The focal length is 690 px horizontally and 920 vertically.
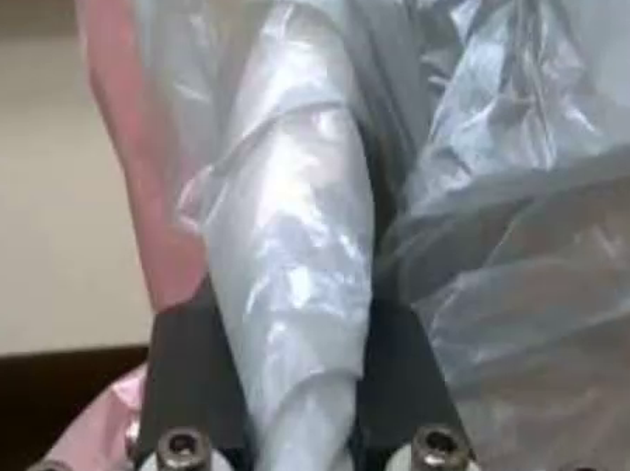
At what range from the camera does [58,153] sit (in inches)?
12.93

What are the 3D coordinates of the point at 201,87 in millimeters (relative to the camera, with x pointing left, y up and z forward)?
(22, 21, 132)

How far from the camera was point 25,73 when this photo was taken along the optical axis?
1.025 ft

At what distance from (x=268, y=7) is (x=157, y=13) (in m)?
0.022

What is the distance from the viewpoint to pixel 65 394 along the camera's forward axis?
69.4cm

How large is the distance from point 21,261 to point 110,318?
0.172 ft

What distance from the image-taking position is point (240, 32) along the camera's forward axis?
0.128 metres

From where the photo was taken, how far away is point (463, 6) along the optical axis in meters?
0.134

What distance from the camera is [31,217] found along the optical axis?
33.5 cm

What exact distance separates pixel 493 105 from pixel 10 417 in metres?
0.647

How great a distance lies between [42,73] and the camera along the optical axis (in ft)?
1.031

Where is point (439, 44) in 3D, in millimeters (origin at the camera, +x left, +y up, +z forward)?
(-22, 26, 134)

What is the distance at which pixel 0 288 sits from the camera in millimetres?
343

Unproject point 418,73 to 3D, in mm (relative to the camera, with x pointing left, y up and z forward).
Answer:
(-19, 22, 133)

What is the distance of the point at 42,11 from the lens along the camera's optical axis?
30.5 cm
